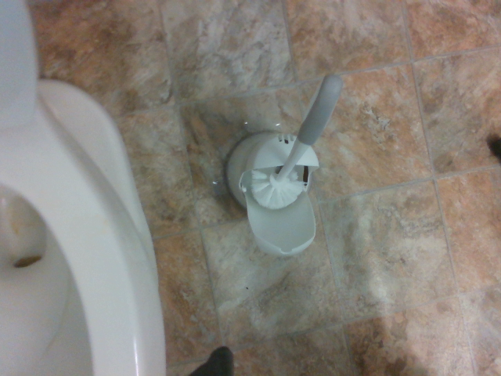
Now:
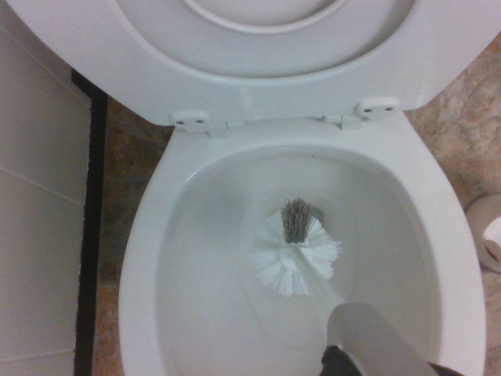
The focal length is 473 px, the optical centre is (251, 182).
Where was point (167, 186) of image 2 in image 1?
out of view
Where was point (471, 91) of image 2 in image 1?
[231, 13]
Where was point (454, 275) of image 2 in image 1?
[108, 319]
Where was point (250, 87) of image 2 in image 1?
out of view
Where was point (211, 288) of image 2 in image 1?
out of view
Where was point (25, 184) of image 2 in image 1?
out of view
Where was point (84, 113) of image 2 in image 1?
out of view
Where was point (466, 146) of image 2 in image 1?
[228, 81]
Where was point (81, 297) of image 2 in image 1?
out of view
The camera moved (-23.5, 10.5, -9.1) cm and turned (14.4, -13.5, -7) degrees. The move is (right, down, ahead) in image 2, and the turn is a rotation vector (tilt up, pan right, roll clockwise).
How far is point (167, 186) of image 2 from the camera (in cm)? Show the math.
In image 1: out of view, so can't triangulate
Depth: about 51.4 cm
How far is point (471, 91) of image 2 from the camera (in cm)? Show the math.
In image 1: (231, 13)
Lens distortion: small
Corrected for the turn = (231, 13) rotated by (-14.4, 13.5, 7) degrees = (355, 142)
Parallax in x = 355 - 471 = -116 px
Pixels from centre = 355 - 251 = 104 px
Depth = (focal length * move right - pixels from centre * move ahead) / parallax = (473 * (-23.5) - 104 * (-9.1)) / (-116) = (-11115.5 - (-946.4)) / (-116) = -10169.1 / (-116) = 87.7 cm
